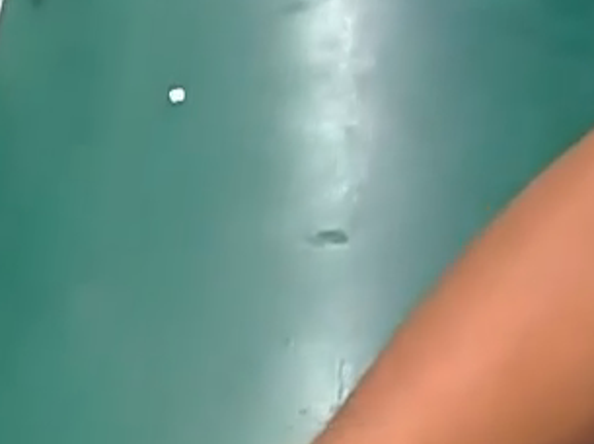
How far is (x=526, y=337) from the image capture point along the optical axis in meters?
0.354

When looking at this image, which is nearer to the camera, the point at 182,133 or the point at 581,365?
the point at 581,365

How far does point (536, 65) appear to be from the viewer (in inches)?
20.32

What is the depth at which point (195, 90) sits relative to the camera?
51.4 cm

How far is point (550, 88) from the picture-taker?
0.511 metres

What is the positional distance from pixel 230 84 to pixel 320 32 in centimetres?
4.7

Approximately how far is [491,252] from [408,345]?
42 mm

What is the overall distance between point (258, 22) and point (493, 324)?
0.739ft

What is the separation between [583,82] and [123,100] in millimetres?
188

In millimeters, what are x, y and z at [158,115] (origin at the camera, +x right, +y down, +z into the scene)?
(-56, -43, 509)

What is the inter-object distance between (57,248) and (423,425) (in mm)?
188

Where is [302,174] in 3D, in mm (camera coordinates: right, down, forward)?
(2, -19, 495)

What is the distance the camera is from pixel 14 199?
474 millimetres

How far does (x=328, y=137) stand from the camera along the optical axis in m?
0.504

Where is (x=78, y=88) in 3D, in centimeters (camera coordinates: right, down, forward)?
(-8.7, -5.4, 50.7)

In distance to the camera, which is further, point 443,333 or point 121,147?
point 121,147

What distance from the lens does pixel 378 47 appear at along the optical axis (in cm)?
52.0

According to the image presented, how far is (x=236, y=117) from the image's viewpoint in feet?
1.667

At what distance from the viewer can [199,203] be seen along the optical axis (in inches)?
19.14

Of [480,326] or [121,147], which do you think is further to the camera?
[121,147]
